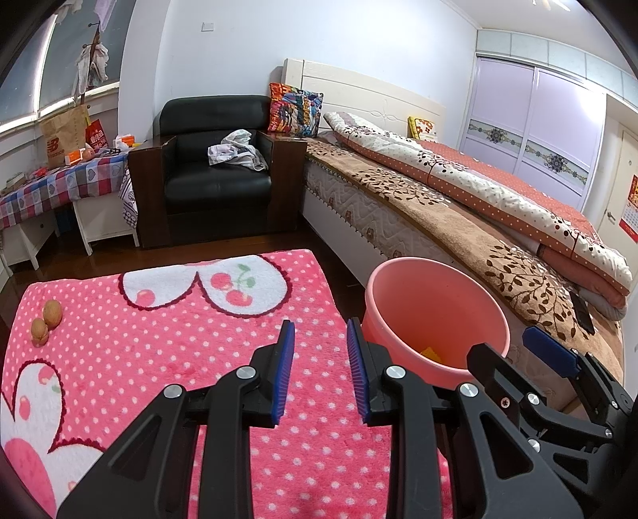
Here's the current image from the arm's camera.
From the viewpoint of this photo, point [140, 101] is 101.9 centimetres away.
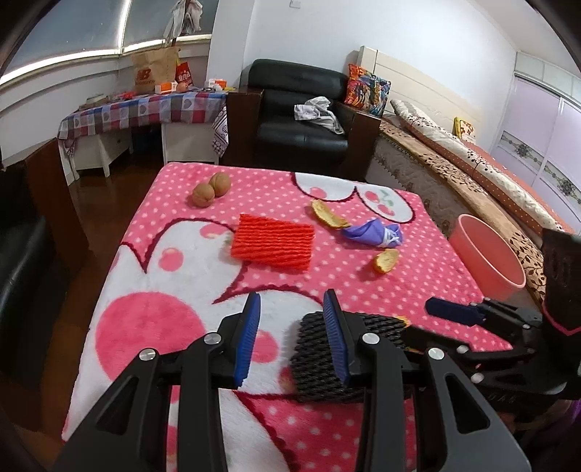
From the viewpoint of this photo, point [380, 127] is 123.3 centimetres away.
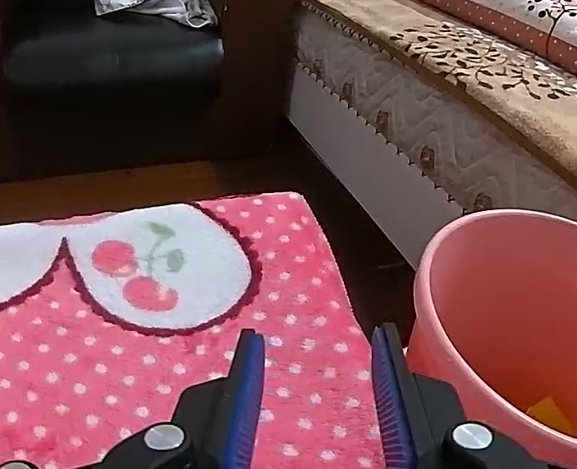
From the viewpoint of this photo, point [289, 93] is 132.1 centimetres away.
